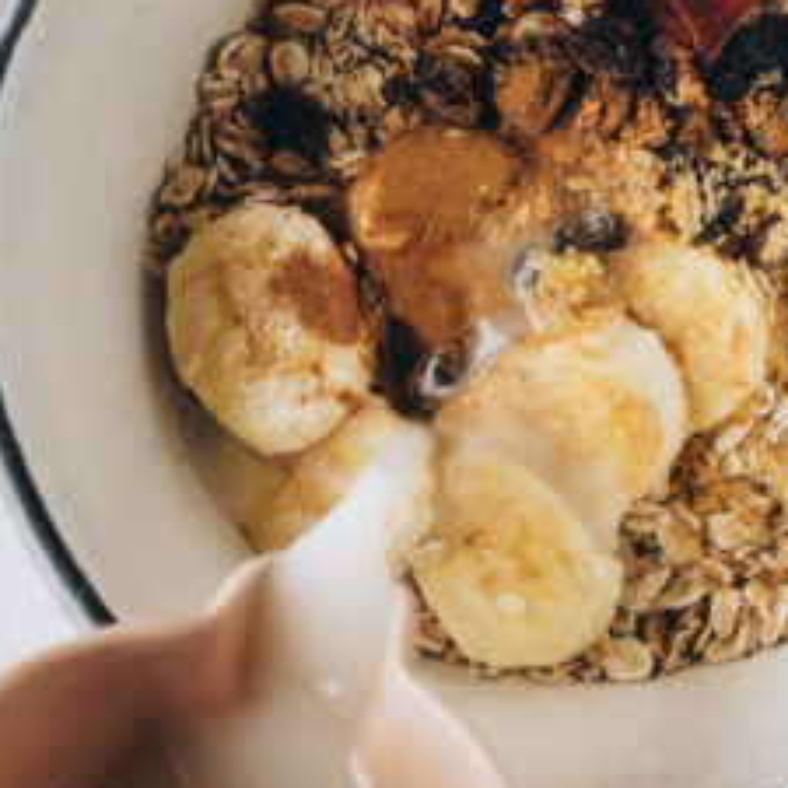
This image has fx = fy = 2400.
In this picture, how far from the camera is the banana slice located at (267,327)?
The z-distance from the camera to the banana slice located at (267,327) is 34 centimeters.
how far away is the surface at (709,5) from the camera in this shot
The camera is separated from the surface at (709,5) by 35 centimeters.
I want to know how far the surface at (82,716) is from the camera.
The distance from the camera to the surface at (82,716) is 25 centimeters.
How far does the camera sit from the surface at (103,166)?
Measured from the camera, the surface at (103,166) is 33 centimeters away.
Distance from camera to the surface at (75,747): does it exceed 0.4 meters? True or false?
false
